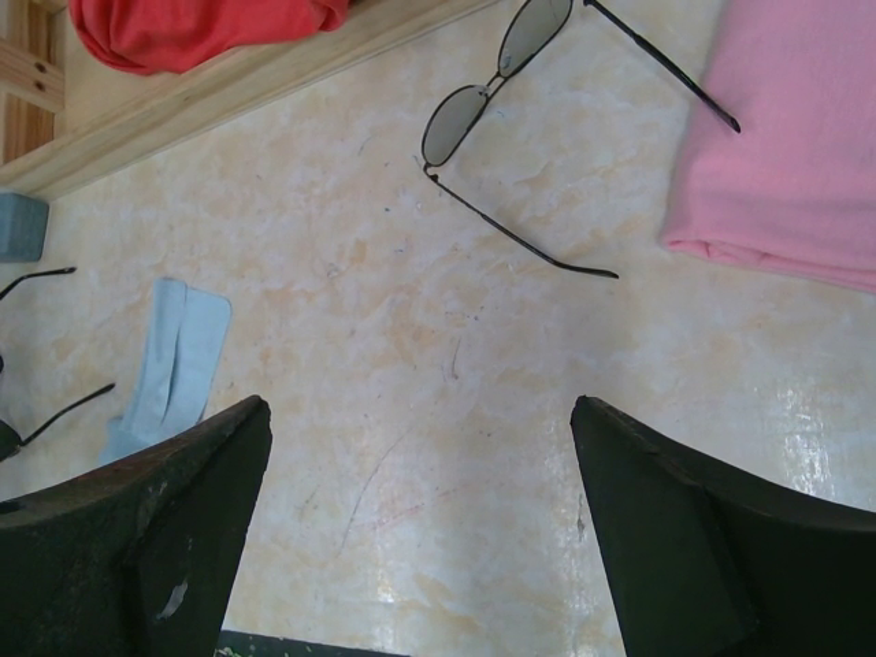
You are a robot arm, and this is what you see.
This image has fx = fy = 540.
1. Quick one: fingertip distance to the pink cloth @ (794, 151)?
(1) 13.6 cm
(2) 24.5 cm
(2) 24.5 cm
